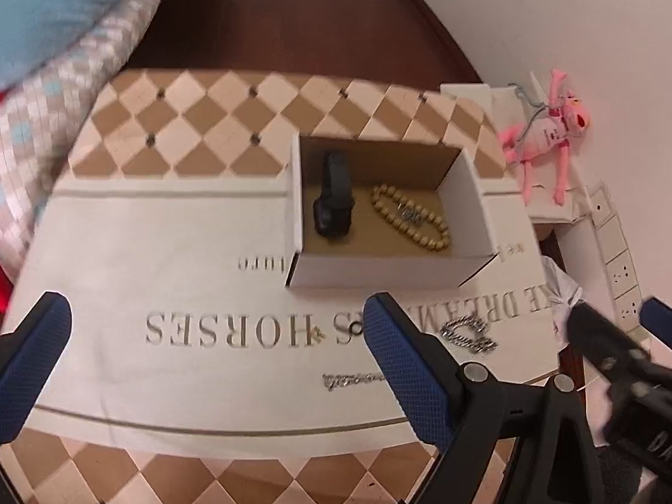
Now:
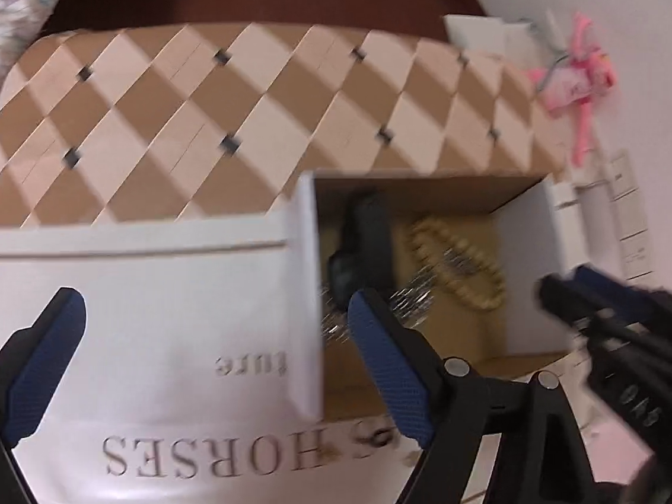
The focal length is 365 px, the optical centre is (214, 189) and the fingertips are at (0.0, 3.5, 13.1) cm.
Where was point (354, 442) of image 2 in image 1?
[336, 329]
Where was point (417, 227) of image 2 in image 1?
[376, 190]
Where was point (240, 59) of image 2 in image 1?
[264, 93]
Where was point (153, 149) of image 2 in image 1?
[205, 139]
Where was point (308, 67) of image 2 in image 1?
[309, 100]
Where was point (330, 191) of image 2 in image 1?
[311, 149]
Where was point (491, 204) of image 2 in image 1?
[433, 182]
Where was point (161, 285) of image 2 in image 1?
[204, 213]
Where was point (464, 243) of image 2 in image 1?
[411, 202]
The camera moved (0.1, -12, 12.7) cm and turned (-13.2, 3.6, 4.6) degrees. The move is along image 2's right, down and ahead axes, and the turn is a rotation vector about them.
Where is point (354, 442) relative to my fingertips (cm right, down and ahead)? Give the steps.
Match in image 1: (336, 329)
Lens distortion: too large to triangulate
Depth by eye ≈ 18.1 cm
Right of the camera ≈ 9.1 cm
Down from the camera ≈ 16.4 cm
From the fingertips = (right, down, depth) − fingertips = (9.1, 16.4, 18.1) − (0.0, 3.5, 13.1) = (9.1, 12.9, 5.0) cm
Would the fingertips close on that exact spot? no
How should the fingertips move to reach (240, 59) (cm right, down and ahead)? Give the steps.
Match in image 1: (264, 93)
Lens distortion: small
Without the rotation = (264, 93) rotated by (13.2, -3.6, -4.6) degrees = (232, -7)
Shift in y = -7 − 59 = -66 px
Pixels from centre = -7 − 189 = -196 px
Depth = (focal length × move down − pixels from centre × move ahead) ÷ shift = (365 × (-12) − (-196) × 12.7) ÷ (-66) = (-4380 − (-2489.2)) ÷ (-66) = -1890.8 ÷ (-66) = 28.6 cm
Right of the camera ≈ 2.1 cm
Down from the camera ≈ -10.7 cm
From the fingertips = (right, down, depth) − fingertips = (2.1, -10.7, 28.6) − (0.0, 3.5, 13.1) = (2.1, -14.2, 15.5) cm
Would the fingertips close on that exact spot? no
